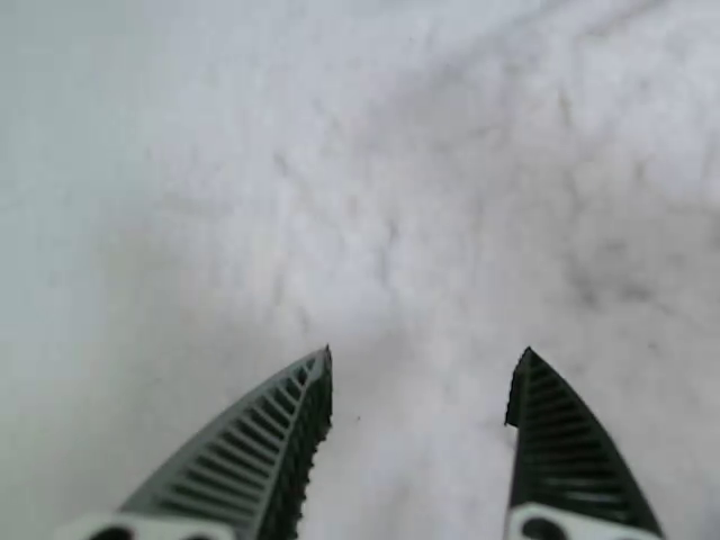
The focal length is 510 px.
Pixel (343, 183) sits 196 mm from the camera.
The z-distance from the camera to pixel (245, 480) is 85 mm.
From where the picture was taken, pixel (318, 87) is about 209 mm away.
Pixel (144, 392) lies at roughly 189 mm from the camera.
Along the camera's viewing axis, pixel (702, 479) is 147 mm out.
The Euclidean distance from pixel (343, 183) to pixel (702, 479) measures 150 mm.
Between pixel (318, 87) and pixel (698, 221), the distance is 147 mm.
